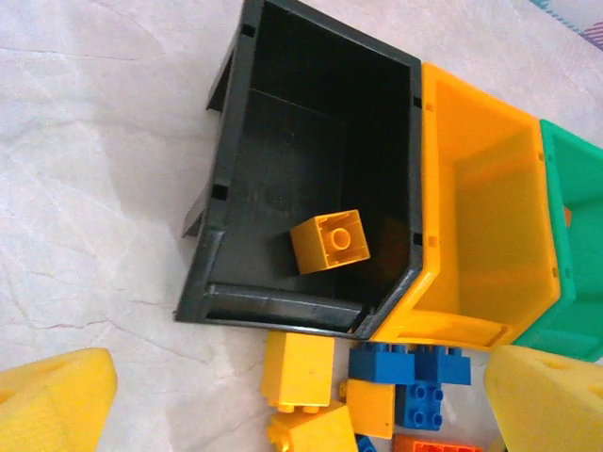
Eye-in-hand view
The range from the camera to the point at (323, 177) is 27.8 centimeters.
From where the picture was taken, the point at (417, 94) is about 23.0 centimeters away.
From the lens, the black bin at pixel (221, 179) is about 16.4 centimeters away.
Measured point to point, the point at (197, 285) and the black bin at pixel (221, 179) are 5.4 centimeters apart.
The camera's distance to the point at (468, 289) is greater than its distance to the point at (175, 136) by 5.7 centimeters.
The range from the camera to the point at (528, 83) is 44.0 centimeters.
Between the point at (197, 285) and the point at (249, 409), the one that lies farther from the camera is the point at (249, 409).
